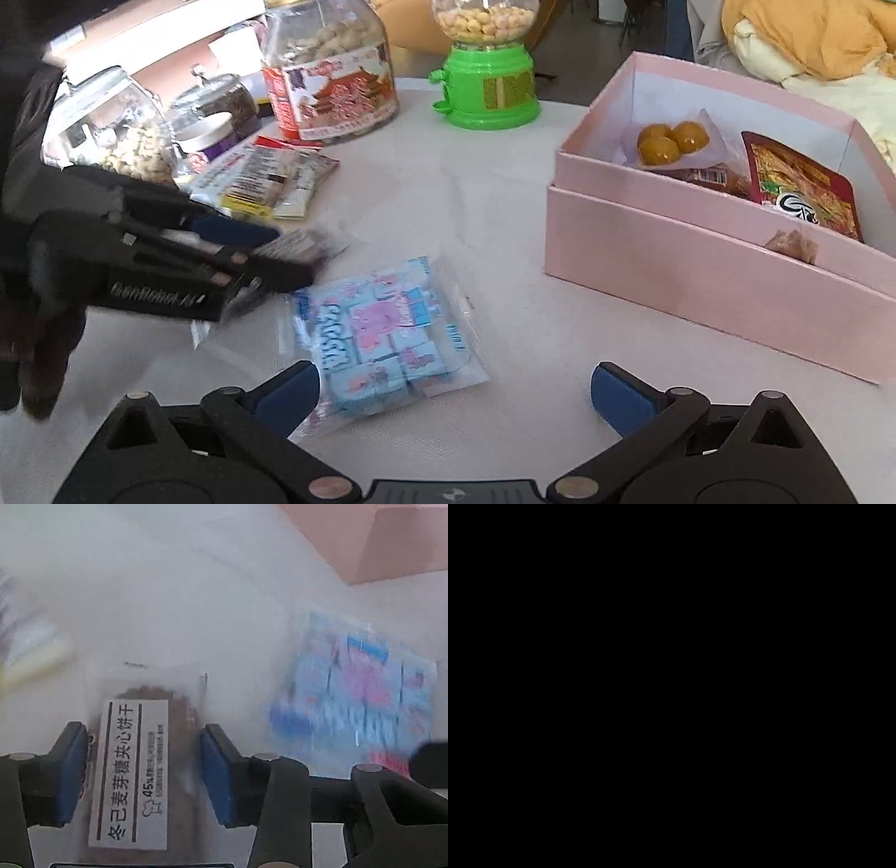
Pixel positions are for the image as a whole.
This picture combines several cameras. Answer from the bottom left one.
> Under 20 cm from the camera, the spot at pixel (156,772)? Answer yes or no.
Yes.
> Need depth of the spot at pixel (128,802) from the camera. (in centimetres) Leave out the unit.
13.7
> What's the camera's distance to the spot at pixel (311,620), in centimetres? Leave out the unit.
22.7
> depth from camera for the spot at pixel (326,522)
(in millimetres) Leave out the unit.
256
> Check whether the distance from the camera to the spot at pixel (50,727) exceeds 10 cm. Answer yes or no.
Yes.
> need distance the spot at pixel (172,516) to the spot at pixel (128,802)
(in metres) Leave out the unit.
0.189
